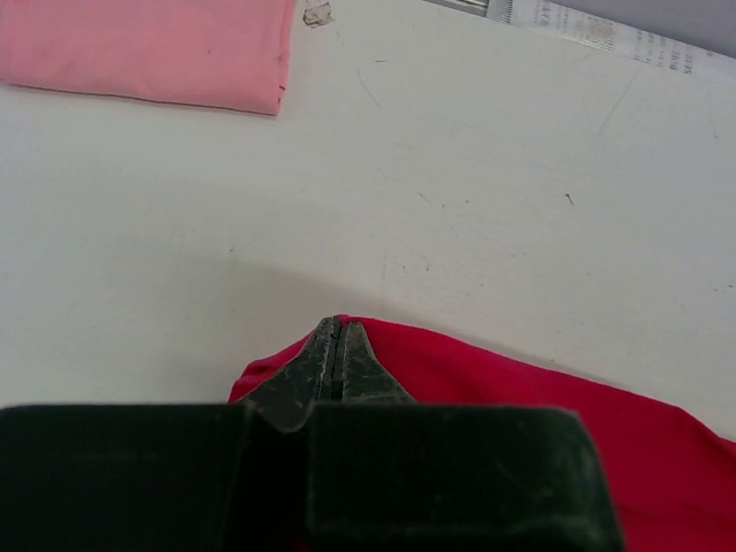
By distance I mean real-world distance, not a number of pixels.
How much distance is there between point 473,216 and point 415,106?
0.352ft

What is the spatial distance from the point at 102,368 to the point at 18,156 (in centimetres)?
16.8

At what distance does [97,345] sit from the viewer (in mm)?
289

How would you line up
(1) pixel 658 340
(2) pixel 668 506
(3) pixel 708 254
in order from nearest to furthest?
(2) pixel 668 506 → (1) pixel 658 340 → (3) pixel 708 254

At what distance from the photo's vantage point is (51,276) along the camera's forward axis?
29.8 centimetres

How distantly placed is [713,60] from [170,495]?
613 millimetres

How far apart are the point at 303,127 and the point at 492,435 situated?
0.354m

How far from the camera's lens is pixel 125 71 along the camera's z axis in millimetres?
325

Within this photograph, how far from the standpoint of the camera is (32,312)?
290mm

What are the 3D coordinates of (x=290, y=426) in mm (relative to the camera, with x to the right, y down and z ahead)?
(-10, 21, 66)

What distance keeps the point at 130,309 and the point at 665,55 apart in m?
0.542

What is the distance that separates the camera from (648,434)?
11.83 inches

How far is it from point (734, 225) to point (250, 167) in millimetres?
410

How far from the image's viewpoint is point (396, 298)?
325mm

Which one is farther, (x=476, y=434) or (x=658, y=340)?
(x=658, y=340)

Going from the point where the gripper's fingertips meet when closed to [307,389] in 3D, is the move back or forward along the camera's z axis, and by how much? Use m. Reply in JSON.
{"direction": "back", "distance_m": 0.062}

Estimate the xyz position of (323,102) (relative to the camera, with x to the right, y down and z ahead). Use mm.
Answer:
(-29, -144, 366)

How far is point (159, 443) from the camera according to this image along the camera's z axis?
33 mm

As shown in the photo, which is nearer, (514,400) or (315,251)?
(514,400)

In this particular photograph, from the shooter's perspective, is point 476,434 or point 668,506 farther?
point 668,506

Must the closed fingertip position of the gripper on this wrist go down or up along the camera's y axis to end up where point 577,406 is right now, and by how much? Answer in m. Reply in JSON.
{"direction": "down", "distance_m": 0.069}

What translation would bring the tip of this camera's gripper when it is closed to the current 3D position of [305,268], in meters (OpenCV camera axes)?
(-0.033, -0.025, 0.173)

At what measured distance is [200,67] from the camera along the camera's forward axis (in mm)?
331

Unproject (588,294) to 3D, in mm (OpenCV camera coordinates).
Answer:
(177, 11, 347)

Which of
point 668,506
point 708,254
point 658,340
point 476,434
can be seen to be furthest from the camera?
point 708,254

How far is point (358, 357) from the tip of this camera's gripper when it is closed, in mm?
42

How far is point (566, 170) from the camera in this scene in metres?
0.379
